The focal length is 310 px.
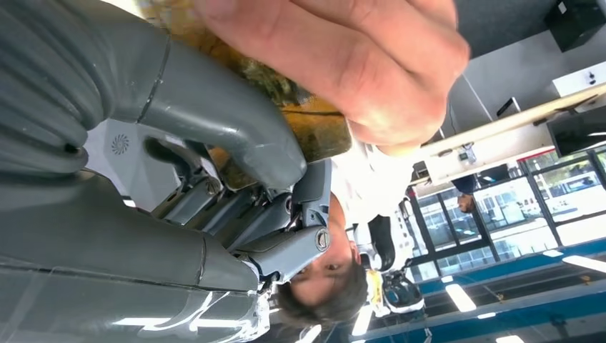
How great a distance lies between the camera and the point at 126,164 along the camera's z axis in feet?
4.448

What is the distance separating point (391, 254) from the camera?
1.841 meters

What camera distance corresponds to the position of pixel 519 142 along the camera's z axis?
2596 mm

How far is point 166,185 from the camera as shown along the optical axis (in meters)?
1.398

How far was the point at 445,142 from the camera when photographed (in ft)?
8.265

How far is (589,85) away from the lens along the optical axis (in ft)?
7.274
